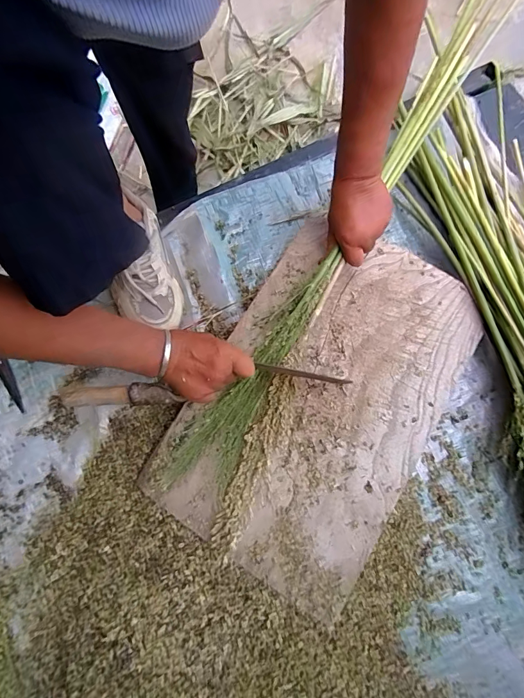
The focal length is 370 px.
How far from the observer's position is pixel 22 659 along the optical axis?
49.4cm

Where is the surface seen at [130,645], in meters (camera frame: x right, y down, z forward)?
(-0.160, 0.360, 0.451)

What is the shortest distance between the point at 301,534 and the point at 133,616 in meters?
0.231

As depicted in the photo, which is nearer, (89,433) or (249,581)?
(249,581)

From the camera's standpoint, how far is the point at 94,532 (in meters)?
0.506

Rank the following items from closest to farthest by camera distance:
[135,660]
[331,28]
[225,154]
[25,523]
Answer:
1. [135,660]
2. [25,523]
3. [225,154]
4. [331,28]

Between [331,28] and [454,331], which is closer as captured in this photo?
[454,331]

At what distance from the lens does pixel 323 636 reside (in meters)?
0.470

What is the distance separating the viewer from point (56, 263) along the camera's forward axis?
26.6 centimetres

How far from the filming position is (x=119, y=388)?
44.4 cm

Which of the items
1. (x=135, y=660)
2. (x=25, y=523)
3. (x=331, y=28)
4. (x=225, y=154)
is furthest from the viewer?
(x=331, y=28)

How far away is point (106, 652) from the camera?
45.7cm

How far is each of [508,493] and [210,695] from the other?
1.566 ft

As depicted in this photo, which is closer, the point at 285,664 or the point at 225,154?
the point at 285,664

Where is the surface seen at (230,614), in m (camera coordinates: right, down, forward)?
(-0.040, 0.335, 0.470)

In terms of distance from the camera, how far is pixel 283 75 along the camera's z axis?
4.064ft

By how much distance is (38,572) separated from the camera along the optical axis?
503 millimetres

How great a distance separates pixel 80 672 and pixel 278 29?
1.786m

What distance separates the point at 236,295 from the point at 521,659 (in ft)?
2.069

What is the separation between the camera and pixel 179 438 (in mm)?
495

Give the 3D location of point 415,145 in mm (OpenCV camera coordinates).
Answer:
(203, -271, 484)

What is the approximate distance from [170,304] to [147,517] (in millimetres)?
297

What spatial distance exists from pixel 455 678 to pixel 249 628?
0.921ft
